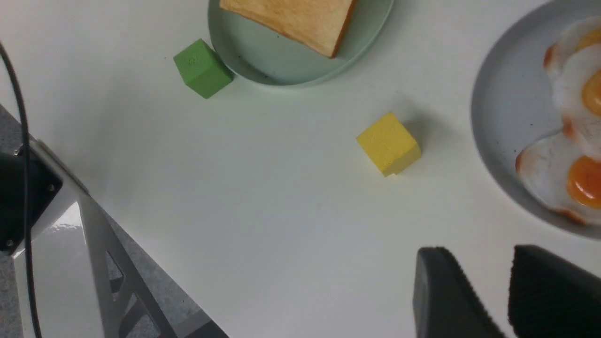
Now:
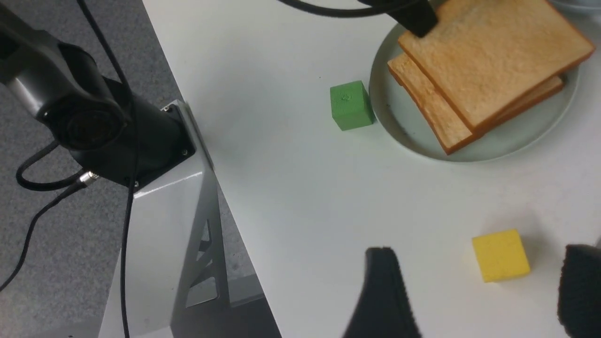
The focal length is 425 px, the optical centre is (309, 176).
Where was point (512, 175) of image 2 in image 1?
[374, 72]
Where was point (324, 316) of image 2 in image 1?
[253, 285]
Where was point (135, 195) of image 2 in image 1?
[14, 256]
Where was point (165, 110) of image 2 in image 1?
[16, 154]
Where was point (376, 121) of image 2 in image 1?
[235, 74]
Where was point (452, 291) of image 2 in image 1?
[363, 201]
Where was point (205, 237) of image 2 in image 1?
[115, 273]
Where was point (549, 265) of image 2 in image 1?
[437, 139]
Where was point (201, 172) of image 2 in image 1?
[76, 201]
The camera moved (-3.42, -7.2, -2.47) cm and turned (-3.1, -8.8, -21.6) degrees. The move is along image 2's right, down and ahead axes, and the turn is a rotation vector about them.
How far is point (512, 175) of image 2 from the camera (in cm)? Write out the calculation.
Match in image 1: (374, 72)
Lens distortion: small
Without the rotation = (374, 72) rotated by (3.1, 8.8, 21.6) degrees = (484, 89)
Shift in y = 89 - 175 = -86 px
Pixels from centre = 89 - 176 = -87 px
Depth = (focal length * move down - pixels from centre * move ahead) / shift = (425 * (-7.2) - (-87) * (-2.47)) / (-86) = (-3060 - 214.89) / (-86) = -3274.89 / (-86) = 38.1 cm
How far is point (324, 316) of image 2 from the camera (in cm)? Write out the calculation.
Match in image 1: (253, 285)
Lens distortion: small
Without the rotation = (253, 285) rotated by (3.1, 8.8, 21.6) degrees = (286, 244)
Shift in y = 244 - 316 = -72 px
Pixels from centre = 244 - 176 = 68 px
Depth = (focal length * move down - pixels from centre * move ahead) / shift = (425 * (-7.2) - 68 * (-2.47)) / (-72) = (-3060 - (-167.96)) / (-72) = -2892.04 / (-72) = 40.2 cm
